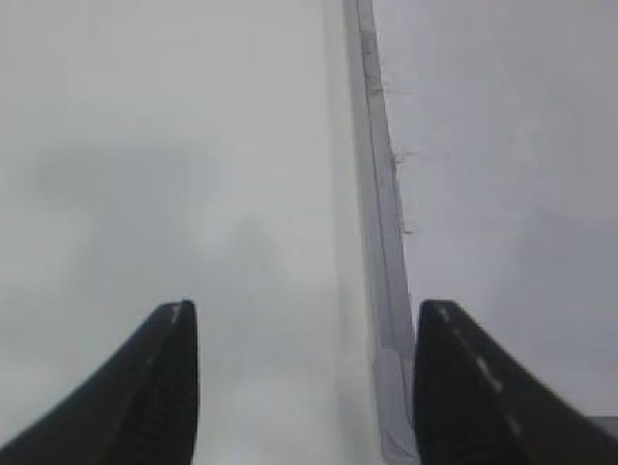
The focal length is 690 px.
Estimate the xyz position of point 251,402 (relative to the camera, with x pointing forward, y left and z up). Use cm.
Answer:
(32.0, 2.6, -7.5)

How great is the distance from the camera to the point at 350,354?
1.096 ft

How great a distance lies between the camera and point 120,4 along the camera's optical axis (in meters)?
0.459

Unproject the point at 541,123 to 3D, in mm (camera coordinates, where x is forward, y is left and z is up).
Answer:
(416, -139, 65)

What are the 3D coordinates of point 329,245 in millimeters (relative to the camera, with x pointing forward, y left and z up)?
(365, -11, -7)

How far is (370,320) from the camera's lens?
34.4 cm

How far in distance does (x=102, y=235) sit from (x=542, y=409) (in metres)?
0.308

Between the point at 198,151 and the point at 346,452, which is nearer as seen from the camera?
the point at 346,452

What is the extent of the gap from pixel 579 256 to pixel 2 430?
288mm

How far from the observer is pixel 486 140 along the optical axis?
407 millimetres

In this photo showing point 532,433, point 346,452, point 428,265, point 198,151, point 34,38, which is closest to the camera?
point 532,433

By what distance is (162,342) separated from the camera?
10.0 centimetres

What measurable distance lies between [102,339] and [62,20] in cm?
23.3

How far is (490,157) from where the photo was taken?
40.0 cm

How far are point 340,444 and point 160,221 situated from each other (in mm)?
145

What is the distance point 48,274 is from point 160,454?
0.275 metres

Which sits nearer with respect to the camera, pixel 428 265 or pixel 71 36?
pixel 428 265

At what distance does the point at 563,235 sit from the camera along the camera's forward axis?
1.227 feet

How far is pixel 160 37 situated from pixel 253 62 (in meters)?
0.066

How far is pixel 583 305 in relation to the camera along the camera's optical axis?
1.156ft

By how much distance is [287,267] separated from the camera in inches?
14.06

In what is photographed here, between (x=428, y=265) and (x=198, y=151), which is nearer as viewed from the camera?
(x=428, y=265)

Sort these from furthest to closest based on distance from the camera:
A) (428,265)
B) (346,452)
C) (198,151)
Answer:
(198,151) > (428,265) > (346,452)
